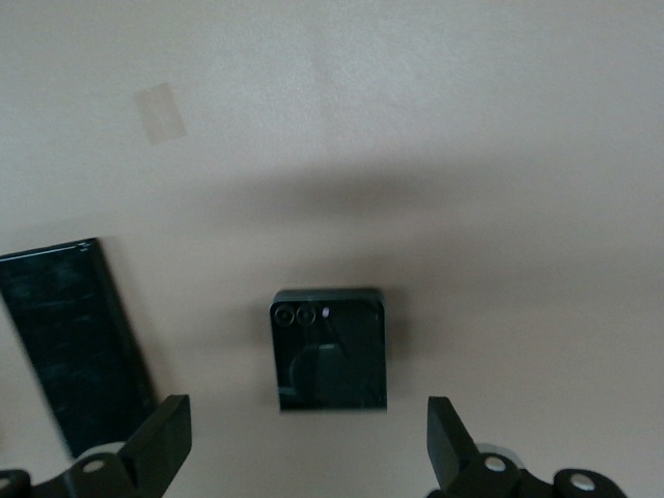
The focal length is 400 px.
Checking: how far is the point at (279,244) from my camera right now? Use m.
0.249
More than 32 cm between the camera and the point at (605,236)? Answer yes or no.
no
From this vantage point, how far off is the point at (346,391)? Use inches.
9.7
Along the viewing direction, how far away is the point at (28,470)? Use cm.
31.4
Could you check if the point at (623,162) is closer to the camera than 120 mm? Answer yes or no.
no
